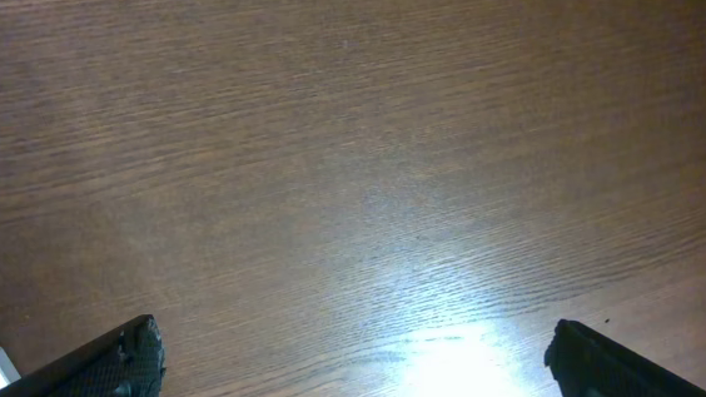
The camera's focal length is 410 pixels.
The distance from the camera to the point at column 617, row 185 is 12.8 inches.
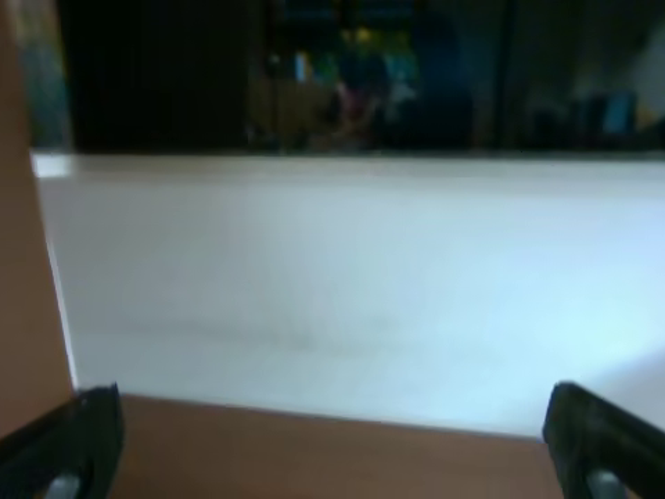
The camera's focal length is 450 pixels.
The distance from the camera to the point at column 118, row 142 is 30.0 inches.
